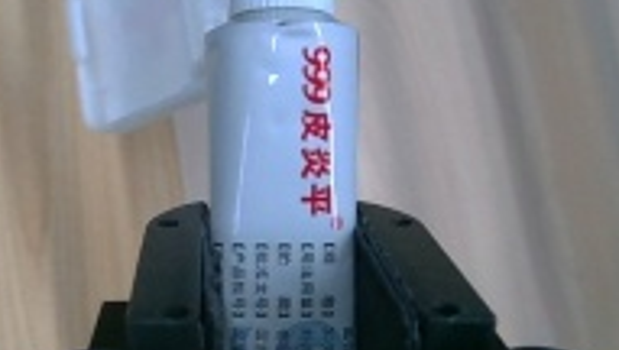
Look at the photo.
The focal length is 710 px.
> I need to know which of pixel (76, 21) and pixel (270, 50) is farther from the camera.
Pixel (76, 21)
> How much distance separates the camera from the white tube @ (273, 115)? No need to be exact.
Roughly 3 inches
> What's the spatial distance between the white tube @ (273, 115) and pixel (76, 21)? No need to be exact.
Roughly 6 inches
> Is pixel (607, 128) farther from the camera than pixel (251, 228), or is it the other way around?
Pixel (607, 128)
> Give me the depth of pixel (254, 202). No need to be exact.
Roughly 3 inches
